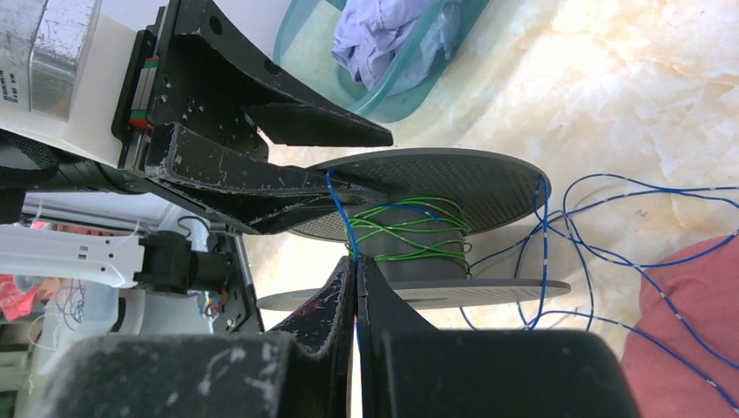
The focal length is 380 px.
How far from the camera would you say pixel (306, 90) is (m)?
0.194

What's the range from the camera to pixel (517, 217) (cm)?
24.9

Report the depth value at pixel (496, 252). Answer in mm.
326

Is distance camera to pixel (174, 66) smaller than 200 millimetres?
yep

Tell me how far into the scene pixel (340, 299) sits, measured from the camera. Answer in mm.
98

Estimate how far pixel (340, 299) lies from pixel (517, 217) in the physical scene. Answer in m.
0.185

